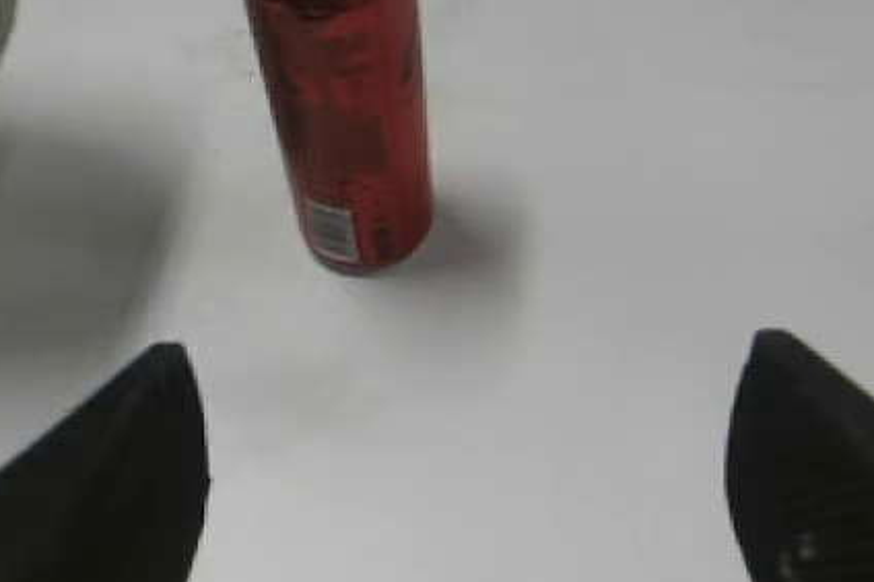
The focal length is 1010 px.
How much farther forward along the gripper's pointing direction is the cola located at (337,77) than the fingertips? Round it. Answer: Measured along the approach axis, the fingertips are short of the cola located at (337,77) by 0.20 m.
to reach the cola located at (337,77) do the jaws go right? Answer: Nope
